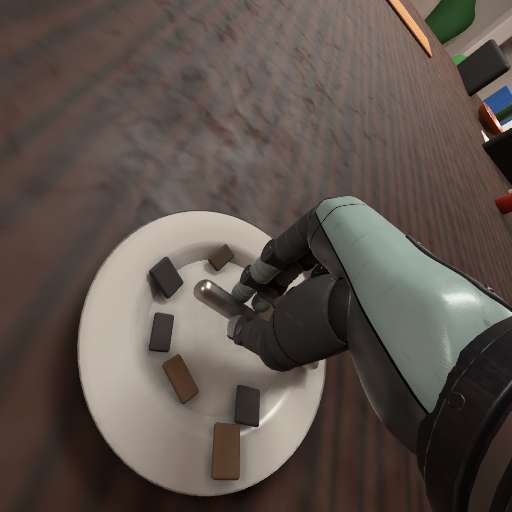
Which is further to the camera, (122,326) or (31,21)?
(31,21)

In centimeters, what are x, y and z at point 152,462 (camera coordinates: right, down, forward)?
(-5.7, 11.4, 15.8)

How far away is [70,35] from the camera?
25.0 cm

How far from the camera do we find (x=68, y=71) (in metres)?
0.236

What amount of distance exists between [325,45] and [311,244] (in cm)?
67.7

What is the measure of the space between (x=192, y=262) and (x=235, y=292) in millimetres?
58

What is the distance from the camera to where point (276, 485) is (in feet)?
0.689

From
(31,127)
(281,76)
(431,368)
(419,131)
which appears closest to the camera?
(431,368)

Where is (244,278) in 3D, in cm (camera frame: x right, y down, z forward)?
(-0.7, 1.5, 18.5)

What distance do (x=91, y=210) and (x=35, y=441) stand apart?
14.1cm

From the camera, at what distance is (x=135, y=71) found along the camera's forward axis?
278mm

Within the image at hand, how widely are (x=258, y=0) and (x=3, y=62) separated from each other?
1.532 feet

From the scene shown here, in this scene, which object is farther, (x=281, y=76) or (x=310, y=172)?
(x=281, y=76)

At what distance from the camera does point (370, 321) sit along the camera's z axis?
79 millimetres

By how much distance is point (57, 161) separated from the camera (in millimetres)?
204

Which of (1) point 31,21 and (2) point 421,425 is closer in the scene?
(2) point 421,425

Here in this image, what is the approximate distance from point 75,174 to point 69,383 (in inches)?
5.61

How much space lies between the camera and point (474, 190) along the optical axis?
0.932 metres

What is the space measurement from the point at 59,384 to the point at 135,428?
0.050 meters

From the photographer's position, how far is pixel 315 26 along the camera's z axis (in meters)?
0.624

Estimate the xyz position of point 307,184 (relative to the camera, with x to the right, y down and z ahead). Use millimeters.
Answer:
(69, -95, 379)

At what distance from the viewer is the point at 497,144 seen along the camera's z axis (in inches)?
52.34

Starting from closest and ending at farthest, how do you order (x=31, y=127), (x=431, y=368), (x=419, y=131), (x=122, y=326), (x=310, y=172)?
1. (x=431, y=368)
2. (x=122, y=326)
3. (x=31, y=127)
4. (x=310, y=172)
5. (x=419, y=131)
